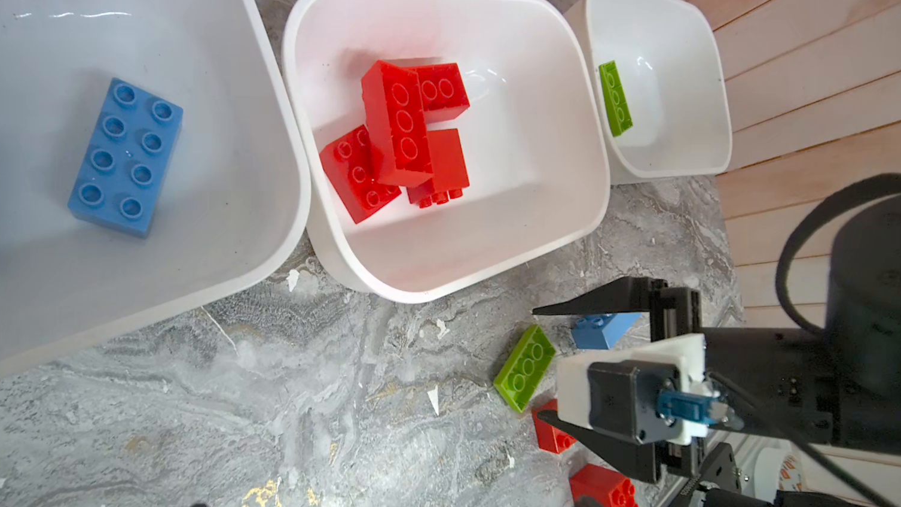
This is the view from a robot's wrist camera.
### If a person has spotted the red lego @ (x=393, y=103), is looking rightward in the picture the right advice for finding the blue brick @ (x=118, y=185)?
no

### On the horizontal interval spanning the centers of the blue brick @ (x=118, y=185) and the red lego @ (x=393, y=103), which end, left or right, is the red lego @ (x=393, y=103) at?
right

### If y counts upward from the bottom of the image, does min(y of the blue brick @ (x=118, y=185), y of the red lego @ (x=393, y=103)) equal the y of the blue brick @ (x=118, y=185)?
yes

